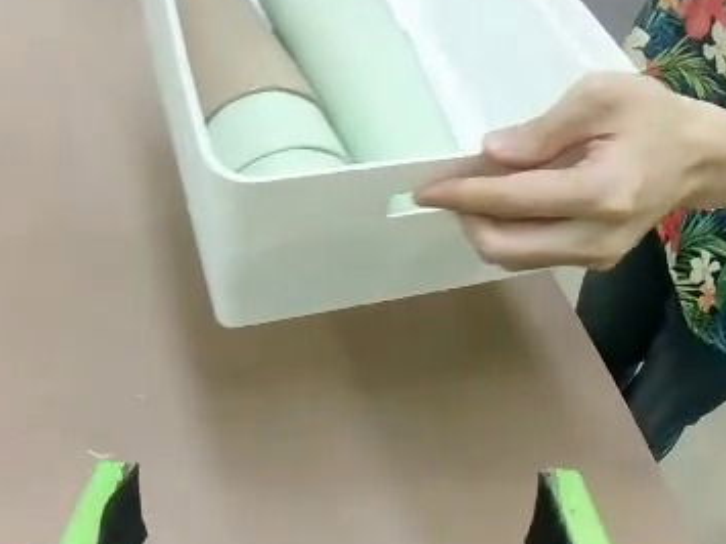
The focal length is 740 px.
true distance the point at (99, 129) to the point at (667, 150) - 56.0 centimetres
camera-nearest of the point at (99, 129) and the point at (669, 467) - the point at (99, 129)
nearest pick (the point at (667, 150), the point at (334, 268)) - the point at (667, 150)
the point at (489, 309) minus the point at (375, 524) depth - 13.5 centimetres
